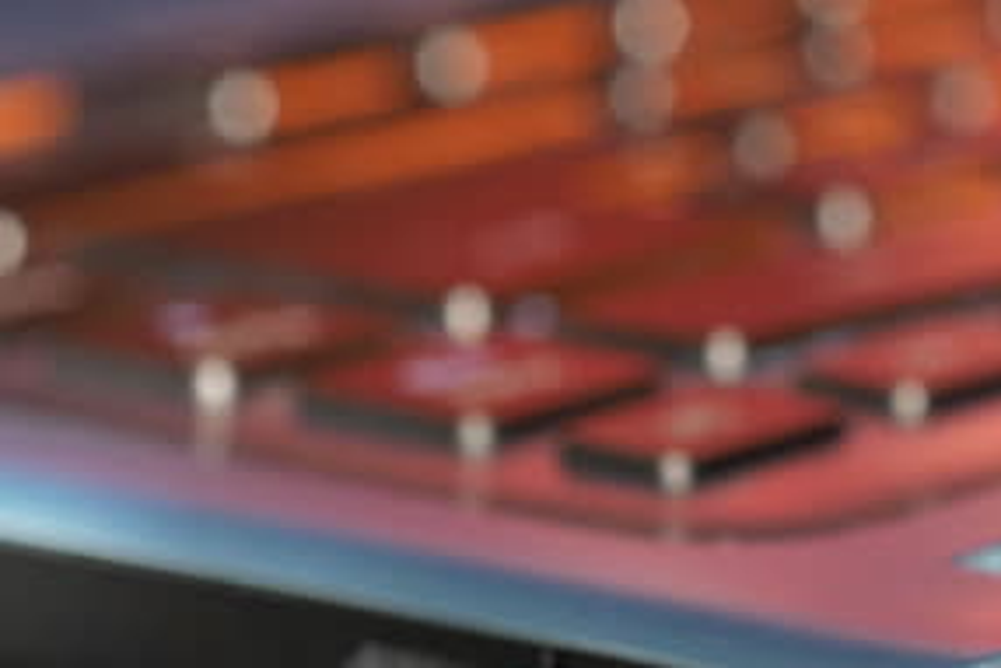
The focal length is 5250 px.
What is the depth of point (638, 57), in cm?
36.7
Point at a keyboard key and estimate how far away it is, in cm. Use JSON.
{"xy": [488, 222], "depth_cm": 32.9}
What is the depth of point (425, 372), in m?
0.295
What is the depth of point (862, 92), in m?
0.361
